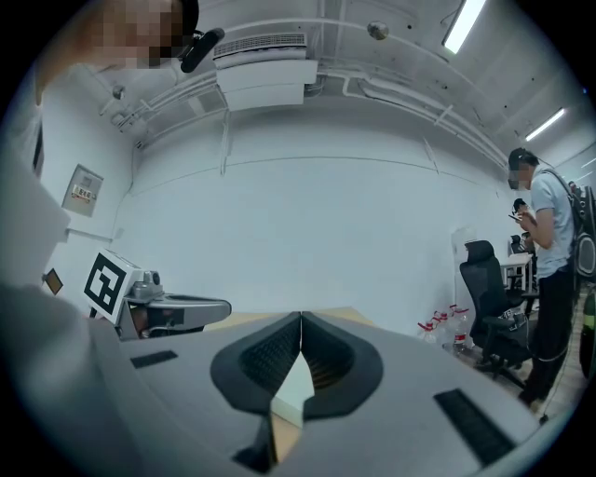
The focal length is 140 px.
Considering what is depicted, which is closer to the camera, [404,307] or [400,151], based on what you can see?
[404,307]

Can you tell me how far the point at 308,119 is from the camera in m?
1.40

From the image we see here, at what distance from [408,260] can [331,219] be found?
2.705 ft

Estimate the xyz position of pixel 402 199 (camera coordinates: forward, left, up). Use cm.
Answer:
(121.5, -103.4, 42.0)

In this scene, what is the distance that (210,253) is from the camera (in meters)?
1.11

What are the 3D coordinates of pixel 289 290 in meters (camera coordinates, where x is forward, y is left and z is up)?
(1.067, 0.089, -0.383)

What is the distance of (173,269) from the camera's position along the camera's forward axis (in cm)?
108.2

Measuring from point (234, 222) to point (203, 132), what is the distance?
4.724 feet

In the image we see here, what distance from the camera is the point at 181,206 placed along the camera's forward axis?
118.5cm

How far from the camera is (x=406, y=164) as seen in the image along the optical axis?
1.30 m

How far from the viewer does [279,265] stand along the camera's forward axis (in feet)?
3.60

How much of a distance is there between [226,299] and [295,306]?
57.9 centimetres

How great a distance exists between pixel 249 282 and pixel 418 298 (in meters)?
1.55

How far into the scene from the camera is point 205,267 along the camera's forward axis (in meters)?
1.09

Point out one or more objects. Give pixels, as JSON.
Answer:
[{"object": "folder", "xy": [292, 386]}]

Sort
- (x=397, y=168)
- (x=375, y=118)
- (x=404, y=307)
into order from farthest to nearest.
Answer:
(x=375, y=118)
(x=397, y=168)
(x=404, y=307)

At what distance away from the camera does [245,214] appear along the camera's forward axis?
1.17m

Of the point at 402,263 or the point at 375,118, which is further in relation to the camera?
the point at 375,118
